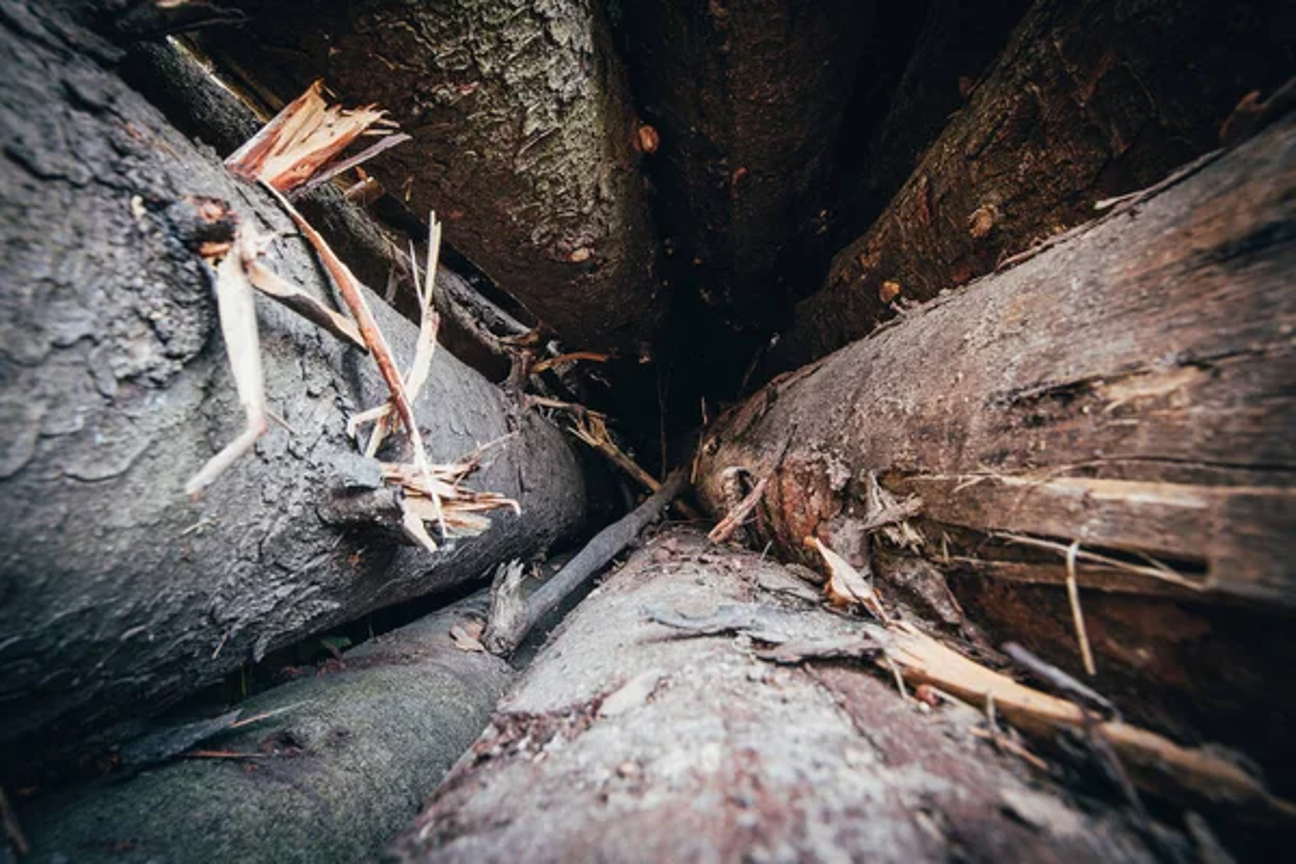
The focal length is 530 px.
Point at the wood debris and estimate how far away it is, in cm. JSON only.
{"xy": [309, 141], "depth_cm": 53.1}
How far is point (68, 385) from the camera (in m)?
0.364
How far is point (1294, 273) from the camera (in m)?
0.344
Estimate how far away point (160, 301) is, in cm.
39.7
